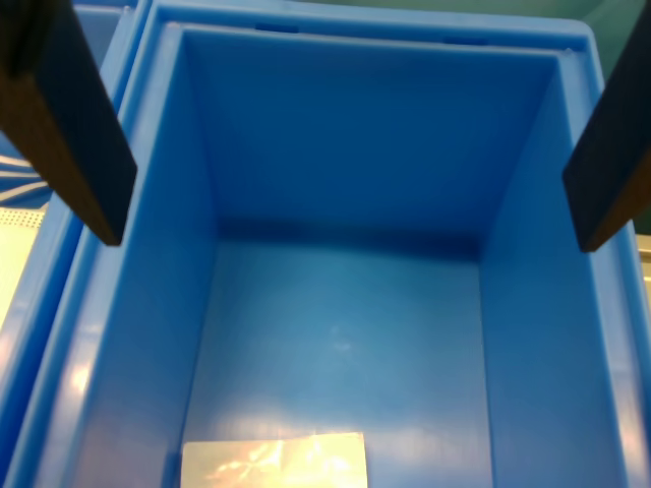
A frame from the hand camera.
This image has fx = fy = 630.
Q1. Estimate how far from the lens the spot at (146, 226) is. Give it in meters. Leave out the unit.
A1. 0.19

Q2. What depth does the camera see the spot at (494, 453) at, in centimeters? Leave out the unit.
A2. 26

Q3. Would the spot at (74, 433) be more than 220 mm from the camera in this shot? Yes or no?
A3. No.

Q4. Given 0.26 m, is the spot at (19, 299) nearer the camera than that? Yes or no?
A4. Yes.

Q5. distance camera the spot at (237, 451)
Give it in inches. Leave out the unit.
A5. 10

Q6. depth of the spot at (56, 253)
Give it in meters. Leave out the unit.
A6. 0.17

